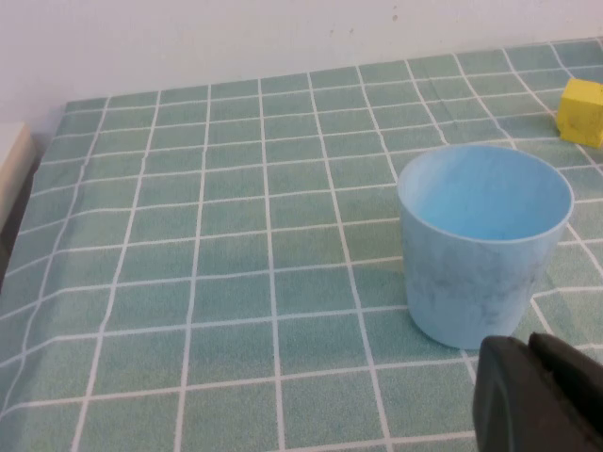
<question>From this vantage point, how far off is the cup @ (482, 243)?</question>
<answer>Roughly 243 mm</answer>
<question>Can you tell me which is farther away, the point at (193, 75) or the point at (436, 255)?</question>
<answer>The point at (193, 75)</answer>
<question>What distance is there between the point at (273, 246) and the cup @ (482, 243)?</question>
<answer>Roughly 178 mm</answer>
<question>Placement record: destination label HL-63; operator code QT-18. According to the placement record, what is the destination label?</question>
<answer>HL-63</answer>
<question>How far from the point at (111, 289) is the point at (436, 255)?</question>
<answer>Roughly 215 mm</answer>
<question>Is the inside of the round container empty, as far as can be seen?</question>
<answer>Yes, it appears empty.</answer>
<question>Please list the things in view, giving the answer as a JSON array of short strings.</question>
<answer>["light blue cup", "yellow object", "tiled surface", "pale wall", "black gripper part"]</answer>
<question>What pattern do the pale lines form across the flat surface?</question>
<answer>A grid of tiles</answer>
